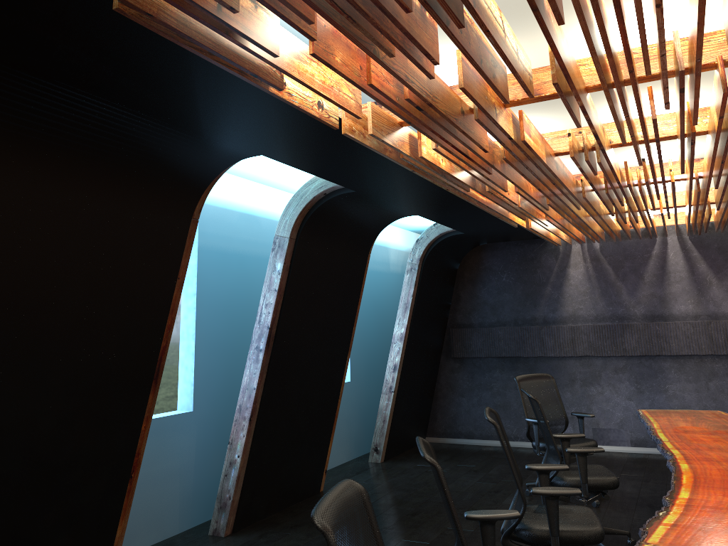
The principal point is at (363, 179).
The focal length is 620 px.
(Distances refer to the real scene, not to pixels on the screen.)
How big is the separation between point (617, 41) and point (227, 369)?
4993mm

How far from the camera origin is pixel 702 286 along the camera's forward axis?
863 cm

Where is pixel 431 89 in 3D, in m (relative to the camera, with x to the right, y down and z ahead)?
(0.36, -0.47, 3.27)

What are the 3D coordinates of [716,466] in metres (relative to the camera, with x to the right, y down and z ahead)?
(2.34, 1.91, 4.14)

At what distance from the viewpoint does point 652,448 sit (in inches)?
335

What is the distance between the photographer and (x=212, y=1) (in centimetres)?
226

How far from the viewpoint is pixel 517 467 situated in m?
4.34

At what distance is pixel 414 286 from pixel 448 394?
2.30m

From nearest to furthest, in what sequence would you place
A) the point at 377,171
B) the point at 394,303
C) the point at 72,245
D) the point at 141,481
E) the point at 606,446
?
the point at 72,245
the point at 377,171
the point at 141,481
the point at 606,446
the point at 394,303

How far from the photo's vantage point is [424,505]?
638cm

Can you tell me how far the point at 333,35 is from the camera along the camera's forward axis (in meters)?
2.79

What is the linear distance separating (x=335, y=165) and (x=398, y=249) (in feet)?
21.5

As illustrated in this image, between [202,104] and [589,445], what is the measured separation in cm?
534

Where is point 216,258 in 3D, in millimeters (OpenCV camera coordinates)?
(-1595, 854, 6741)

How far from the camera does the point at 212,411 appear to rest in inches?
251

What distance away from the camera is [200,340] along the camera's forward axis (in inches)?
250

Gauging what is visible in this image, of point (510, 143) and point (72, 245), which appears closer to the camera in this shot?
point (72, 245)

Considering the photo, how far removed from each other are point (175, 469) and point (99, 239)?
295 cm

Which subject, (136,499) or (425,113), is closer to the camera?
(425,113)

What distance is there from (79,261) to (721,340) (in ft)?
26.7

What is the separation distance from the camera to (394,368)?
341 inches

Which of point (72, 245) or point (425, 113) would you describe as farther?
point (72, 245)

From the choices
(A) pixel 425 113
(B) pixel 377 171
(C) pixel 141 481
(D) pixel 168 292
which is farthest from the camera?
(C) pixel 141 481
